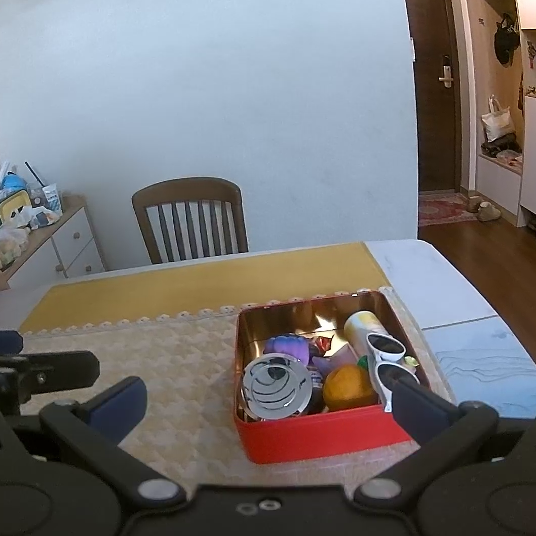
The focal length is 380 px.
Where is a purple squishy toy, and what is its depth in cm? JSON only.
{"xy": [290, 345], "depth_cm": 39.7}
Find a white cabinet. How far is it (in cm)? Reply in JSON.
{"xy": [47, 249], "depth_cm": 100.1}
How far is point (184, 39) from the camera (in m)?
1.022
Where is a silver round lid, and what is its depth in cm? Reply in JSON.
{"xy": [277, 387], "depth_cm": 35.7}
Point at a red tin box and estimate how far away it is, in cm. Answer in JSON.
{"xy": [320, 442], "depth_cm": 31.7}
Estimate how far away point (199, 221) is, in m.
1.293
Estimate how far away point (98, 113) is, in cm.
112.2
